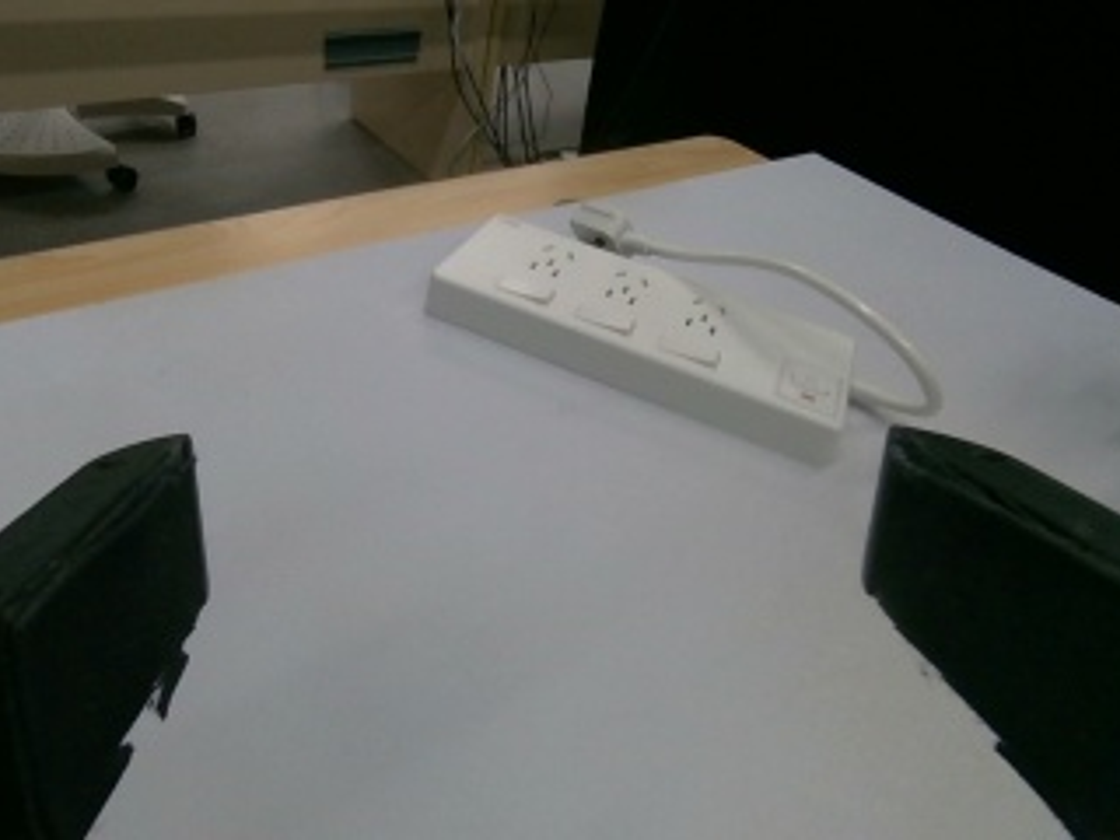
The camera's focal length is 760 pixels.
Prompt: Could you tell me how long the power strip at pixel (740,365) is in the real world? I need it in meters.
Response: around 0.210m

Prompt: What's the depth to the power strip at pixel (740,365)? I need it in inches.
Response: Estimated at 14.5in.

